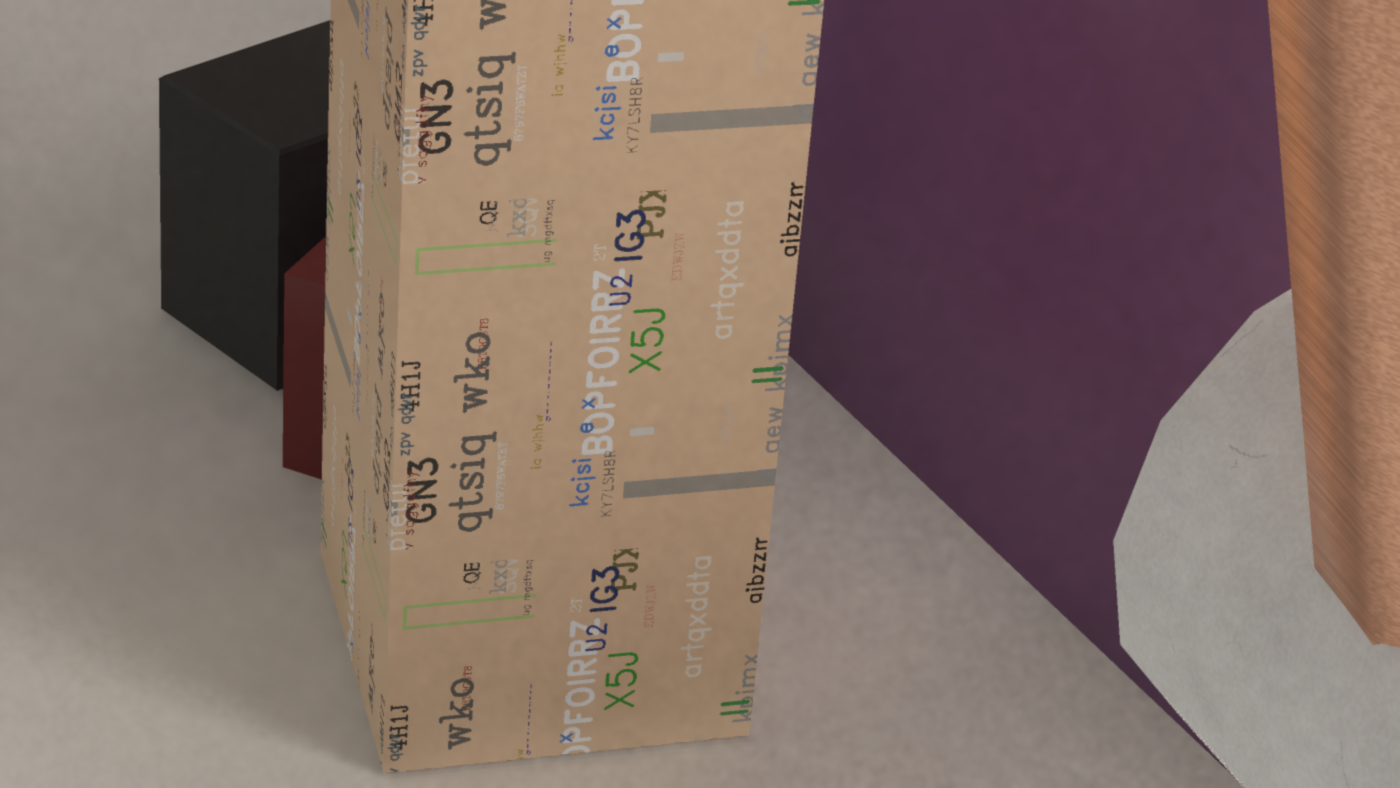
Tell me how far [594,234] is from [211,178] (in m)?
0.168

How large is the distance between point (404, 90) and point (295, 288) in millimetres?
137

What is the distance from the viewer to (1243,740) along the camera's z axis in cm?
47.1

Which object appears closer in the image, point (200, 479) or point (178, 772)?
point (178, 772)

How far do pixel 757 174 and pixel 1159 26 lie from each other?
0.085m

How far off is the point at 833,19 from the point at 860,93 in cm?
1.6

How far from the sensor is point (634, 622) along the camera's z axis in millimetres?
635

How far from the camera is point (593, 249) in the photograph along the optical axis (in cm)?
59.0

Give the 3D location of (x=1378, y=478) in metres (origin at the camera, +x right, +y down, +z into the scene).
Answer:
(0.080, 0.010, 0.422)

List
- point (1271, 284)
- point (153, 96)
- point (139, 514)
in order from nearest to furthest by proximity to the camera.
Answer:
point (1271, 284) < point (139, 514) < point (153, 96)

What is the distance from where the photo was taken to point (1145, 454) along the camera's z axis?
659 millimetres

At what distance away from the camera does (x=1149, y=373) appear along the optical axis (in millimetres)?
652

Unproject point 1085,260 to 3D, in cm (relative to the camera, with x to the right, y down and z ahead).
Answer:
(7.2, -2.5, 66.2)

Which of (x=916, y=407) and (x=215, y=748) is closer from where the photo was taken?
(x=215, y=748)

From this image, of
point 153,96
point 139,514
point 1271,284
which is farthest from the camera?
point 153,96

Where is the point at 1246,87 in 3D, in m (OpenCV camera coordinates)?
(0.093, -0.052, 0.608)

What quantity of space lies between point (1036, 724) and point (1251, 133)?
0.408ft

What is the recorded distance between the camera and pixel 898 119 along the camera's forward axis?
27.91 inches

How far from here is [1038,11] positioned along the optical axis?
65.8cm

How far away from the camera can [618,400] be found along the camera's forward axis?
1.993ft

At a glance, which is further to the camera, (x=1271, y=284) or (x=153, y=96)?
(x=153, y=96)

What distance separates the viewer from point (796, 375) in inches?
30.03

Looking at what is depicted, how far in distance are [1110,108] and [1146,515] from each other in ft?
0.580
